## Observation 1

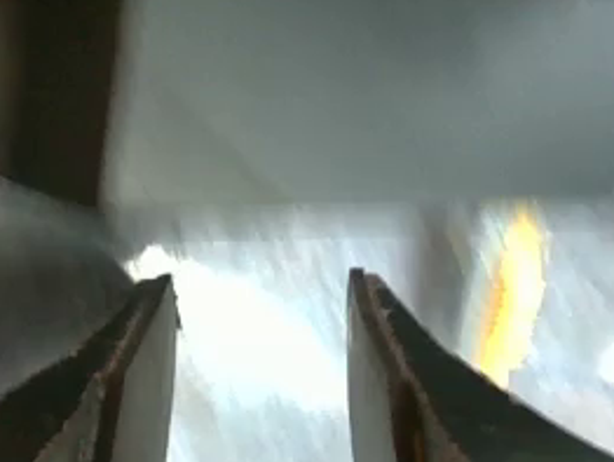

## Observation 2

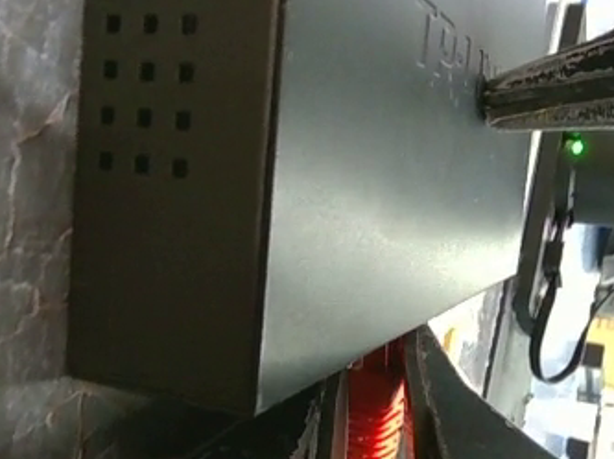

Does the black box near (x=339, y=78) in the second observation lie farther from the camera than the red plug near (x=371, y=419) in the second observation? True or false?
false
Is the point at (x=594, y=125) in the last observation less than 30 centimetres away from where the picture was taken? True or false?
true
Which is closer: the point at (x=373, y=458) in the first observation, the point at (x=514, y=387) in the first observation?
the point at (x=373, y=458) in the first observation
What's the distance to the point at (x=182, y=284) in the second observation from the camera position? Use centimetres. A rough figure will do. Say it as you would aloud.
eight centimetres
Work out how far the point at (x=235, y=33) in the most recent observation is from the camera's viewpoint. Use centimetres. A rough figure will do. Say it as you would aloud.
eight centimetres
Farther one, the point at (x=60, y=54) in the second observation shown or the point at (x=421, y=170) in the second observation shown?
the point at (x=421, y=170) in the second observation shown
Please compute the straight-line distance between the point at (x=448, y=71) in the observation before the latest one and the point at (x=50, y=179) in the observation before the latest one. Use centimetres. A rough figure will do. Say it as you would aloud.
seven centimetres
